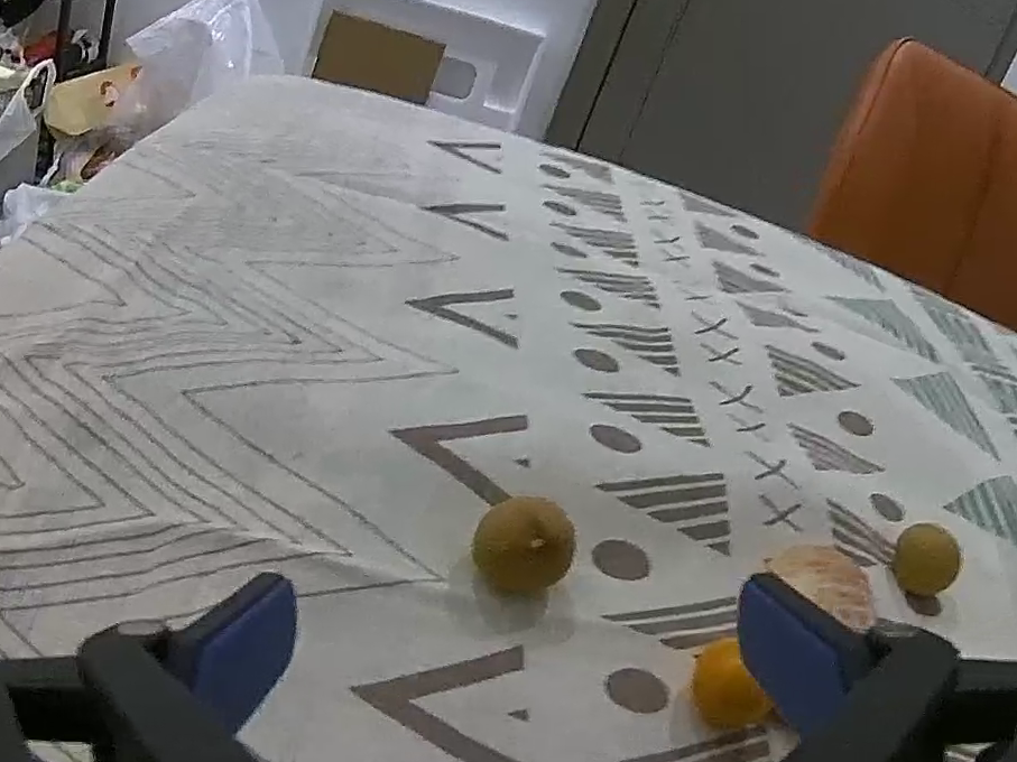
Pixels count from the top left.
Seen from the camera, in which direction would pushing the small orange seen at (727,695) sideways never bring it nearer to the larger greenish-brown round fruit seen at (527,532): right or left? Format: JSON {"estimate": "right"}
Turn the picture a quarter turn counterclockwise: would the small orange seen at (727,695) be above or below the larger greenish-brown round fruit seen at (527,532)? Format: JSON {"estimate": "above"}
